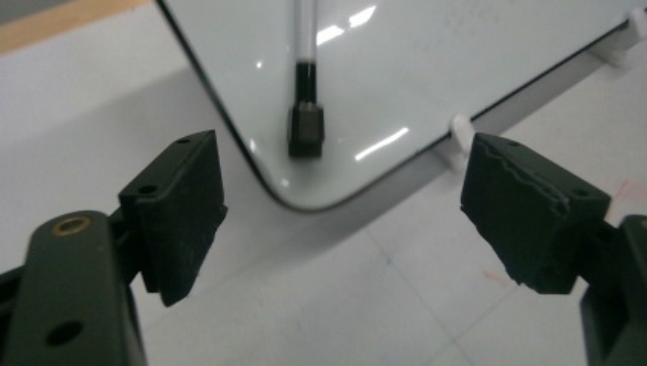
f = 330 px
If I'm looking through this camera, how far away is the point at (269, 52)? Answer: 15.5 centimetres
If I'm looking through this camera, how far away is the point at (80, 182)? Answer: 22.3 centimetres
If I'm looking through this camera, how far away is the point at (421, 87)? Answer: 18.4 centimetres
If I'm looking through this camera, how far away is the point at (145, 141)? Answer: 24.0 centimetres
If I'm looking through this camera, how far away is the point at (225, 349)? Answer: 16.7 centimetres
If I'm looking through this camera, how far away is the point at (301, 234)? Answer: 19.8 centimetres
